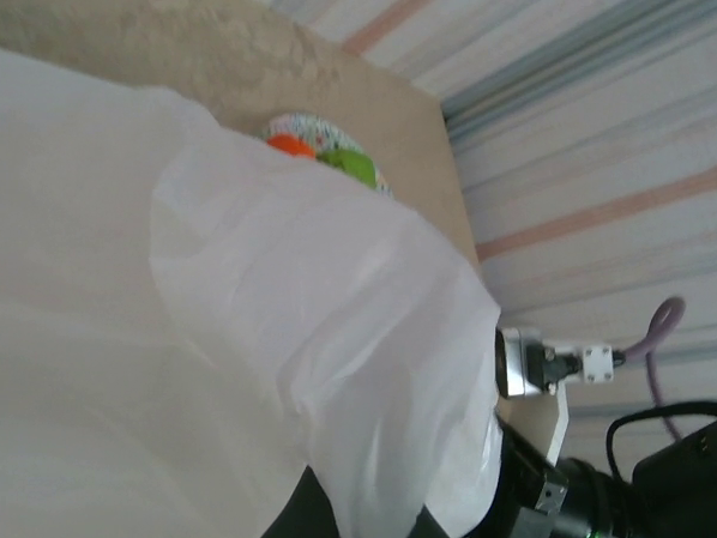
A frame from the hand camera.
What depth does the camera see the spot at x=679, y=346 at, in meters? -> 0.661 m
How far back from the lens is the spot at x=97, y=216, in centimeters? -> 26.8 cm
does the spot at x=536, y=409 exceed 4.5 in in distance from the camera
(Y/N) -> Y
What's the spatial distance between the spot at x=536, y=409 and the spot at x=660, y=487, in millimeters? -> 71 mm
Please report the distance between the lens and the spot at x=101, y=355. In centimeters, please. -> 26.2 cm
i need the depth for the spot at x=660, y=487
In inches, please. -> 9.7 in
